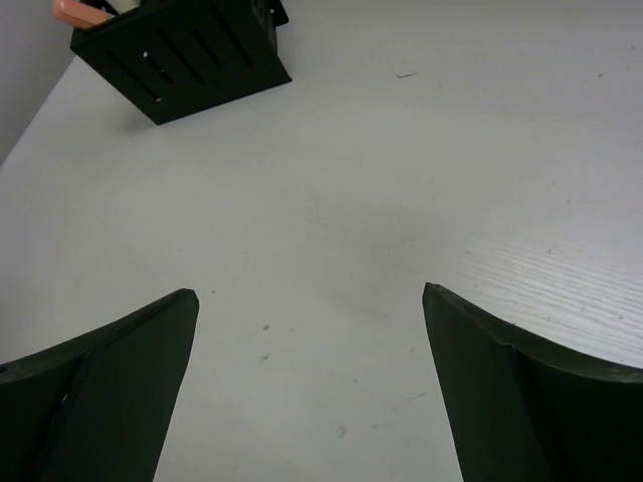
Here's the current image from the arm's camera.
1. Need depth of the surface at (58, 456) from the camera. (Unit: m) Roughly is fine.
0.07
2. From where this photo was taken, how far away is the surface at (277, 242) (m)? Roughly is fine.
0.38
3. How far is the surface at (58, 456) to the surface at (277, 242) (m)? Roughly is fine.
0.31
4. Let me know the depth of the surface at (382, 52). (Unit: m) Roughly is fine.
0.42
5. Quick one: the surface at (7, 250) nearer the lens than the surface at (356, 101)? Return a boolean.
False
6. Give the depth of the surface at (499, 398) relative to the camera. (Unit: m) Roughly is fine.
0.09
